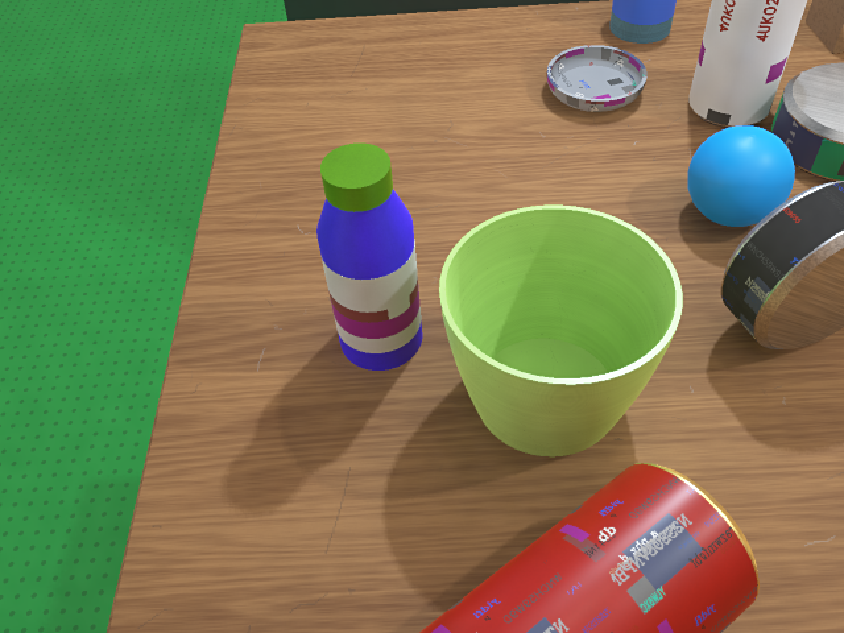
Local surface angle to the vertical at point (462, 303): 9°
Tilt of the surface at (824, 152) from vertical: 0°
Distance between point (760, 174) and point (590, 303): 12 centimeters
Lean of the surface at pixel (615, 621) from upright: 68°
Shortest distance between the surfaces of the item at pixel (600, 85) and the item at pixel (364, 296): 20 centimeters
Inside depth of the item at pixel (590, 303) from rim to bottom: 8 centimeters
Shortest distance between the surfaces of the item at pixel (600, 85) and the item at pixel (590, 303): 18 centimeters
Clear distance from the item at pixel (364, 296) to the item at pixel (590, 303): 2 centimeters
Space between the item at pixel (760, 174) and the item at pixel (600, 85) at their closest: 8 centimeters
